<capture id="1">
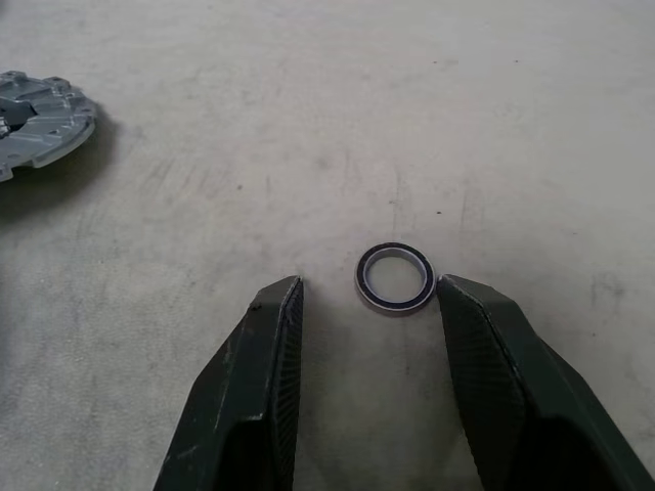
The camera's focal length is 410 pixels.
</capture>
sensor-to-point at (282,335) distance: 7.0cm
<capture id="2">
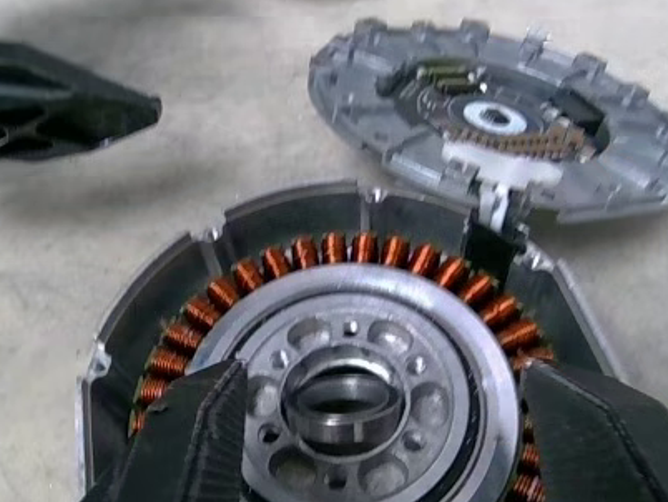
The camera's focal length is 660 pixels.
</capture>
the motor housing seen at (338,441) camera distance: 10.7cm
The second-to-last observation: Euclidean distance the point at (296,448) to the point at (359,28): 16.7cm
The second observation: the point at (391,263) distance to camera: 13.0cm
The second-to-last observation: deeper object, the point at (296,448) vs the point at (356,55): The point at (356,55)
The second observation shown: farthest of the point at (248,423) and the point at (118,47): The point at (118,47)
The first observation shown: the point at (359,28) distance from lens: 17.4cm
